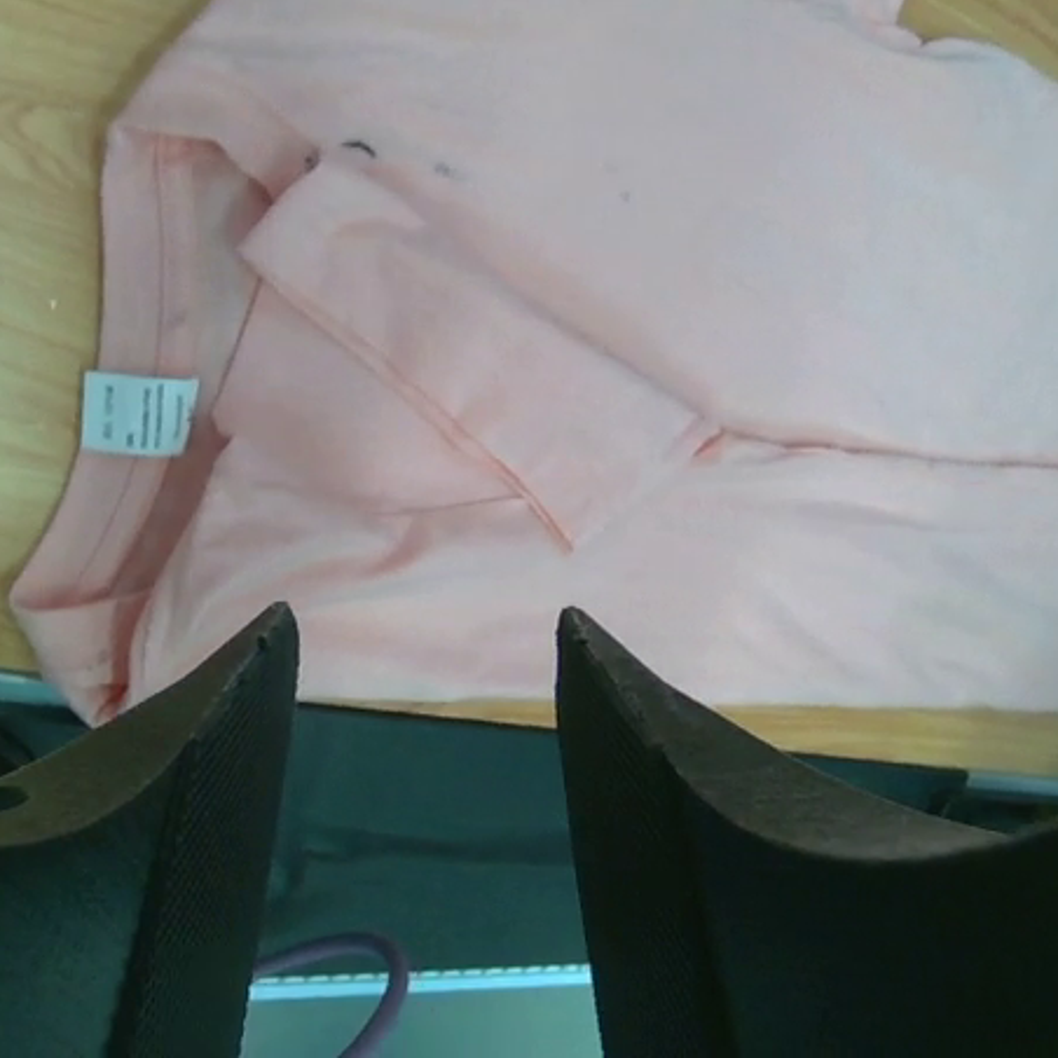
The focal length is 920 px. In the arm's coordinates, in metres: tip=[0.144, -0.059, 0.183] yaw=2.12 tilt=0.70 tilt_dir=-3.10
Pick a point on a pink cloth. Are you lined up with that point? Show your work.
Pink cloth: pixel (607, 275)
Where the gripper would land if lowered vertically: (228, 432)
Error right in the picture ≈ 0.145 m
Error up in the picture ≈ 0.052 m
Picture right, in the arm's axes = (cos(yaw), sin(yaw)) = (cos(2.12), sin(2.12)) = (-0.522, 0.853)
Picture up, in the arm's axes = (-sin(yaw), cos(yaw)) = (-0.853, -0.522)
Move = error right * picture right + error up * picture up = 0.145 * (-0.522, 0.853) + 0.052 * (-0.853, -0.522) = (-0.120, 0.097) m
Goal = tip + move = (0.144, -0.059) + (-0.120, 0.097) = (0.024, 0.038) m
Distance to move = sqrt((-0.120)^2 + 0.097^2) = 0.154 m
Lined up (within 0.02 m)? 0.154 >= 0.02, so no
